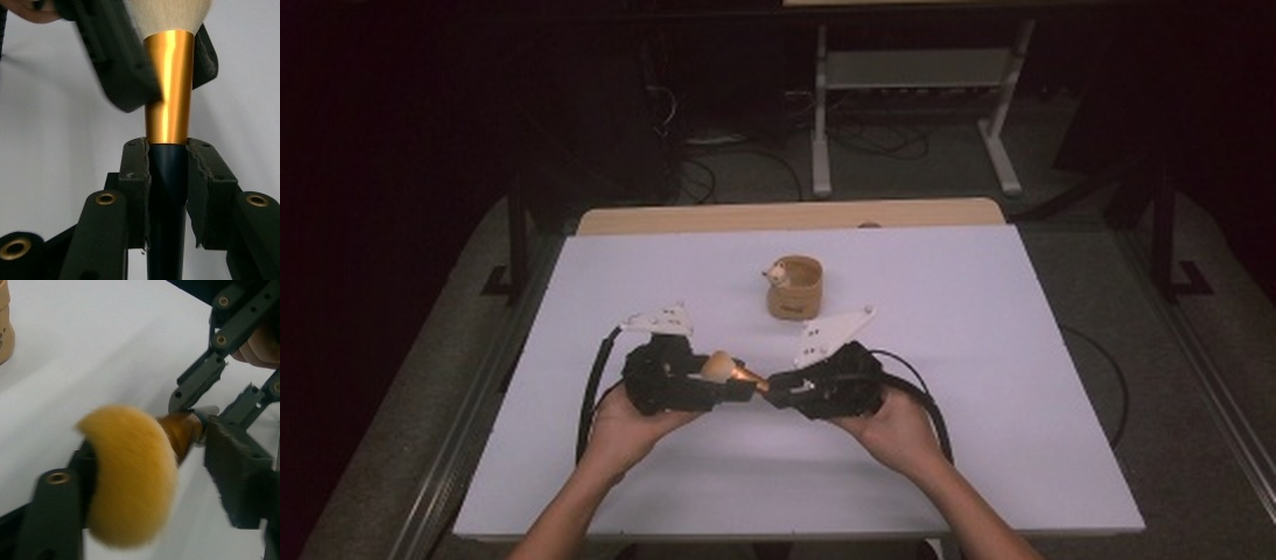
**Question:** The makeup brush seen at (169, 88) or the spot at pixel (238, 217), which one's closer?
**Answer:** the spot at pixel (238, 217)

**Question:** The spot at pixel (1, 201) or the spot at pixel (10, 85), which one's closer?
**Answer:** the spot at pixel (1, 201)

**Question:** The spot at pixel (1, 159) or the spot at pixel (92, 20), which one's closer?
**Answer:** the spot at pixel (92, 20)

